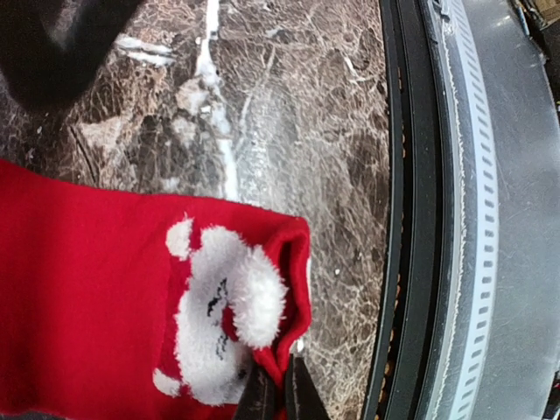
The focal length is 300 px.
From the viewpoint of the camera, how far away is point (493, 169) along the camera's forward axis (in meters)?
0.189

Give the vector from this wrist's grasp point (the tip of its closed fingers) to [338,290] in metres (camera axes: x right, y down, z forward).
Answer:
(0.025, -0.019, 0.031)

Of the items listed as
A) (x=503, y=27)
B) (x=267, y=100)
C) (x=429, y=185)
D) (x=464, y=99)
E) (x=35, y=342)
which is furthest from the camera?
(x=503, y=27)

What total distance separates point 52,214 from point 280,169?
0.083 meters

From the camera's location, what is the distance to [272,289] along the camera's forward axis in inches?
3.09

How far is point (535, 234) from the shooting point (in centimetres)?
22.8

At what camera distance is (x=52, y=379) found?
6.8 cm

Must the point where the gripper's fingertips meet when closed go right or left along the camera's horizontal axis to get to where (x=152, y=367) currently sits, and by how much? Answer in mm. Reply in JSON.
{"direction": "left", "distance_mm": 41}

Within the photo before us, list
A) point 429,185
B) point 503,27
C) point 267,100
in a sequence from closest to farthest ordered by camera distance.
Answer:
point 267,100 < point 429,185 < point 503,27

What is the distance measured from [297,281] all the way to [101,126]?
82 mm

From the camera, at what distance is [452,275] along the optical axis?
0.156m

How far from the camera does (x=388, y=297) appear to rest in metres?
0.133

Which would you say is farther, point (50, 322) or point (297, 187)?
point (297, 187)

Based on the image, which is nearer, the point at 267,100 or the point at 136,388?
the point at 136,388

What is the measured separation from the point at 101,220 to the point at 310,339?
3.52 inches

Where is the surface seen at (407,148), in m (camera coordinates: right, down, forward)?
(0.073, -0.034, 0.149)

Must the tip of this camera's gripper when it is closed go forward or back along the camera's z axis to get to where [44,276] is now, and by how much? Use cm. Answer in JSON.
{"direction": "back", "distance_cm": 1.9}

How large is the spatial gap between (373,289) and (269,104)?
0.093 metres

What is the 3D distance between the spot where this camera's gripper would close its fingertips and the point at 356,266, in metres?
0.057

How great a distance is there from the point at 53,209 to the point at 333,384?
0.423 ft

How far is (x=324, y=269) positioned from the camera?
0.390 feet

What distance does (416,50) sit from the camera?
16.7 centimetres

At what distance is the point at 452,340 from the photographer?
0.150m

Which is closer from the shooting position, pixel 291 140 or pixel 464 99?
pixel 291 140

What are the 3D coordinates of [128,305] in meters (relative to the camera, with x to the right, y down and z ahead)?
(-0.044, 0.029, 0.081)

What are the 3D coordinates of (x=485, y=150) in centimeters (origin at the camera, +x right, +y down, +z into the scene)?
(16.0, -4.6, 18.5)

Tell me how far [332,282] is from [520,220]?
21.9 centimetres
